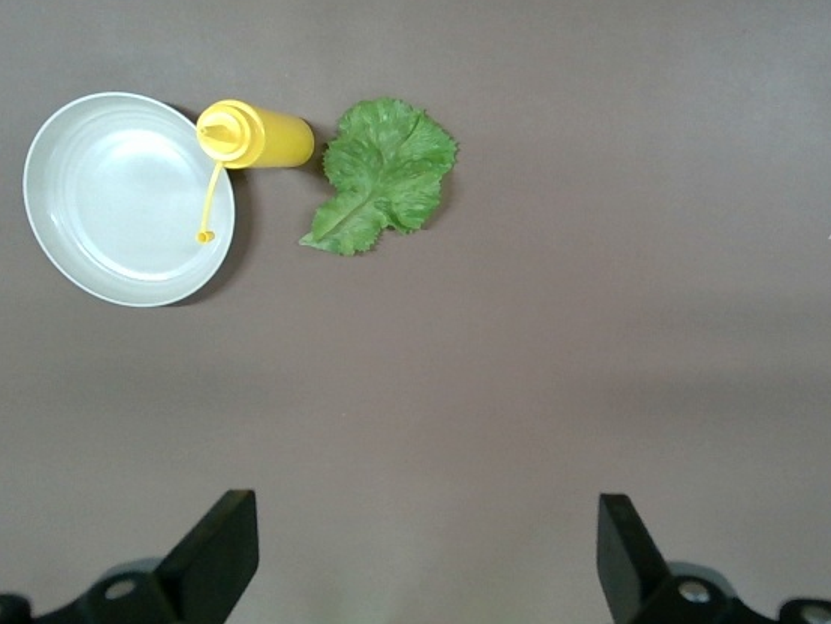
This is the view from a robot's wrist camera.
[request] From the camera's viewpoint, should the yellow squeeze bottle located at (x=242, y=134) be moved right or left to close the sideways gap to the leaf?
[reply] right
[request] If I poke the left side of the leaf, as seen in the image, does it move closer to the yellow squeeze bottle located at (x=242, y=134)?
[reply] no
